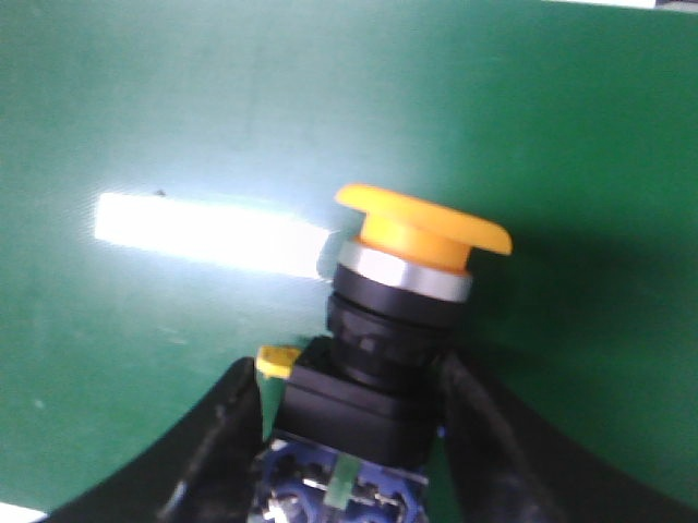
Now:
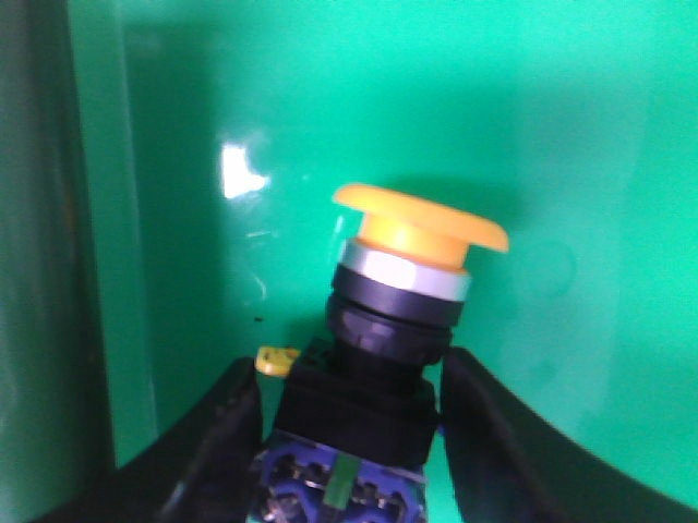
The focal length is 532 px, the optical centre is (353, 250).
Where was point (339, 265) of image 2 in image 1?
moved
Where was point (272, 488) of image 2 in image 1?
moved
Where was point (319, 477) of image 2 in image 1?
moved
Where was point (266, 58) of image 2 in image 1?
out of view
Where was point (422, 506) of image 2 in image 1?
moved
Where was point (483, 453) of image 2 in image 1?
on the gripper
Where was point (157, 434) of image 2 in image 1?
on the gripper
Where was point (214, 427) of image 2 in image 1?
on the gripper
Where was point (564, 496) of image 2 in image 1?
on the gripper
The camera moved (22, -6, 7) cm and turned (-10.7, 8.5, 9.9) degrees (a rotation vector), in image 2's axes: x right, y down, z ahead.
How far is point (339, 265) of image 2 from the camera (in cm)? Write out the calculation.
Match in image 1: it moved, so can't triangulate
Estimated depth ≈ 10.7 cm
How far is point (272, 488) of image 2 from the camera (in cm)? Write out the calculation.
Match in image 1: it moved, so can't triangulate
Estimated depth ≈ 10.0 cm
